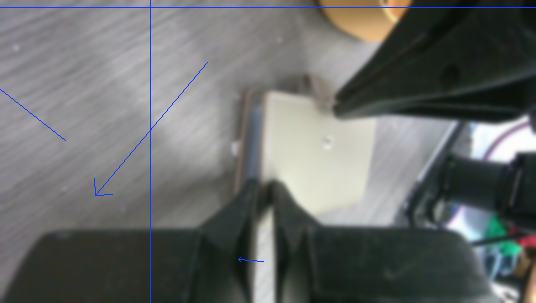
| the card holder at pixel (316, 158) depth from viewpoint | 163 mm |
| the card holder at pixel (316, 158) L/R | Right |
